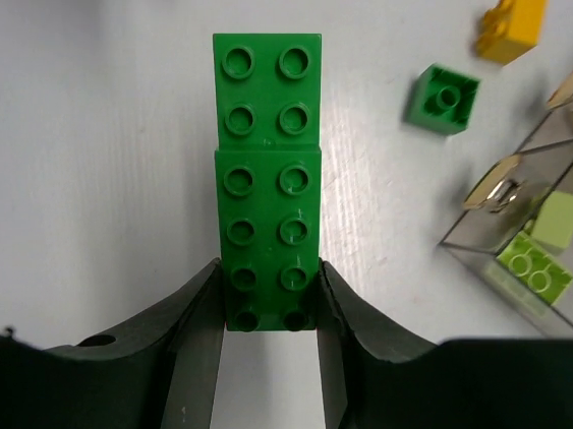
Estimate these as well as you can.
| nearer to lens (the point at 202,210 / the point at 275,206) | point at 275,206 |
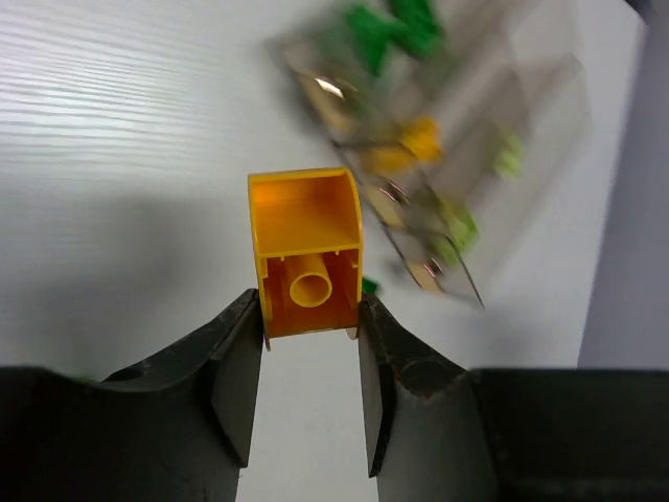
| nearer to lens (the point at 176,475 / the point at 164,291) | point at 176,475 |
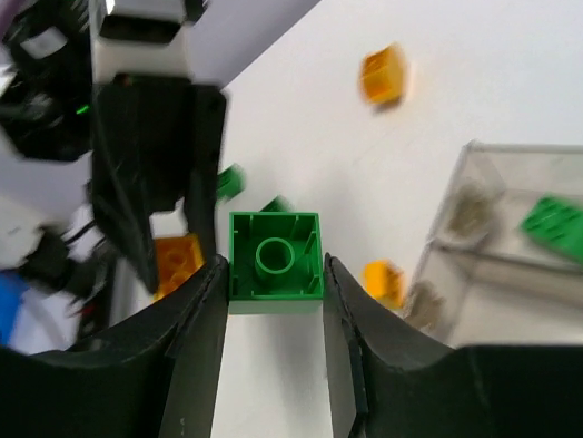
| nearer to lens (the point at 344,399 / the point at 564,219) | point at 344,399 |
